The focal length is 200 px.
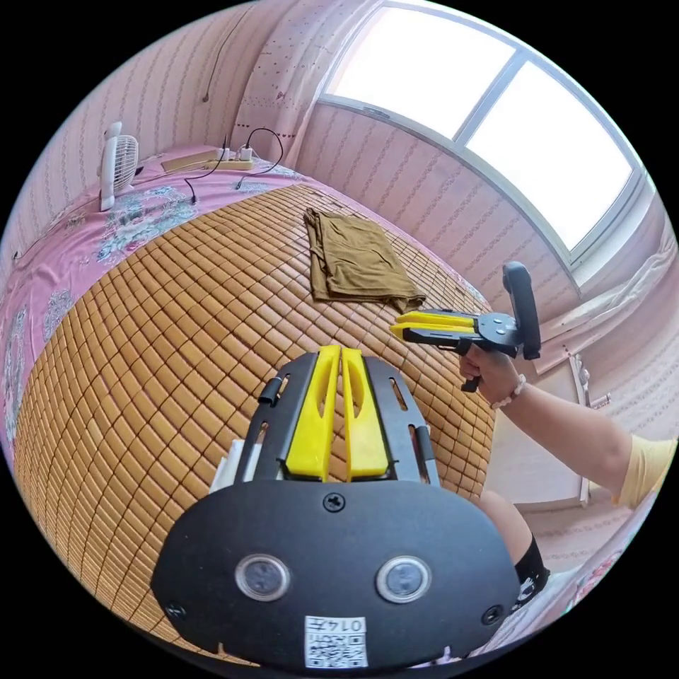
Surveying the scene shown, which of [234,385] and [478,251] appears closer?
[234,385]

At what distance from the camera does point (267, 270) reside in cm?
32.3

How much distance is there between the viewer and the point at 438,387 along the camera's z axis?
325mm

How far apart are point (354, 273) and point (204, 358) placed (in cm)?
31.6

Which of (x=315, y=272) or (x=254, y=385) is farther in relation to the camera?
(x=315, y=272)

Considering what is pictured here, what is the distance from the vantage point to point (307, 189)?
555 mm

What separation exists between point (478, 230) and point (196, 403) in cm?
144.8

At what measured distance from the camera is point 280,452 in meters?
0.062

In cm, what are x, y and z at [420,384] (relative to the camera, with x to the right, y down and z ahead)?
(12.8, 6.6, 31.5)

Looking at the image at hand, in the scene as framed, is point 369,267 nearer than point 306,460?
No

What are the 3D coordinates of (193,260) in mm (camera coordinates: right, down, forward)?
(-271, -152, 278)

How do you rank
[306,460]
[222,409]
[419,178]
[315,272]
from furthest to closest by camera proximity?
[419,178] → [315,272] → [222,409] → [306,460]

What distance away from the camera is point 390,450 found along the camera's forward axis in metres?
0.065

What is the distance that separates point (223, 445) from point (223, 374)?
8.7 cm

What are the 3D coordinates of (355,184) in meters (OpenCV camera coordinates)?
(0.079, -1.105, 1.103)

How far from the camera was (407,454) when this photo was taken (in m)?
0.063

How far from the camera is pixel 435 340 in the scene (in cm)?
21.0

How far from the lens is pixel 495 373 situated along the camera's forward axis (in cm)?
20.1

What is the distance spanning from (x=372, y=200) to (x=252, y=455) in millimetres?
1501

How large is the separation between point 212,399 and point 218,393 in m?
0.010

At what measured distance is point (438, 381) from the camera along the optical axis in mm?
332

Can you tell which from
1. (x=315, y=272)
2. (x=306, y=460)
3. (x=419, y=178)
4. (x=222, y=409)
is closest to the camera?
(x=306, y=460)

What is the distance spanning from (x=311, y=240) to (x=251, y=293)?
203 mm
